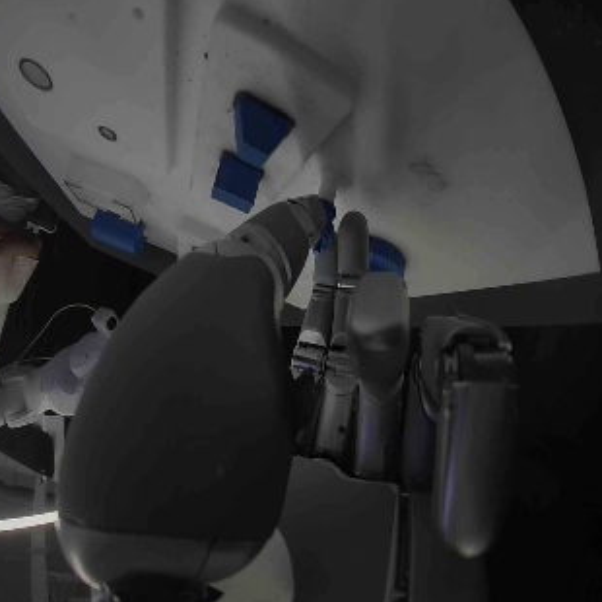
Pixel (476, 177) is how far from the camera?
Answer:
10.1 centimeters
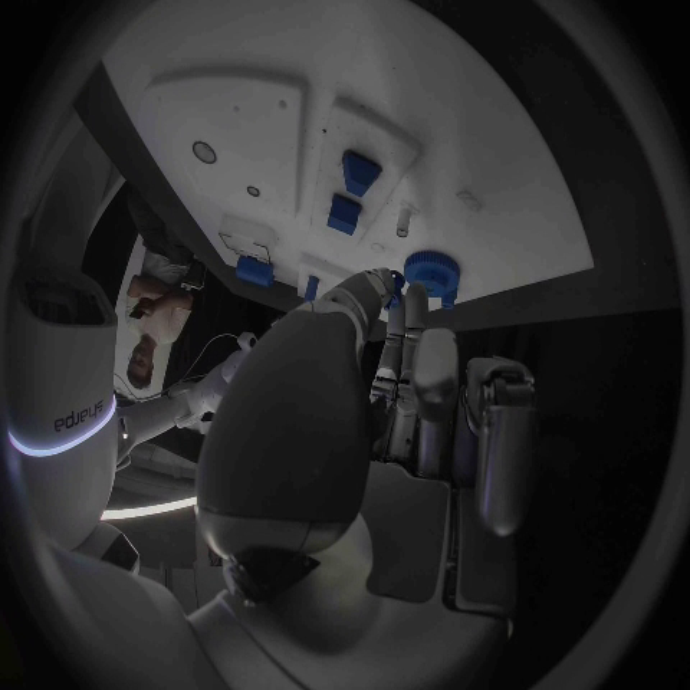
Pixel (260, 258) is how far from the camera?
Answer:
27.2 centimeters
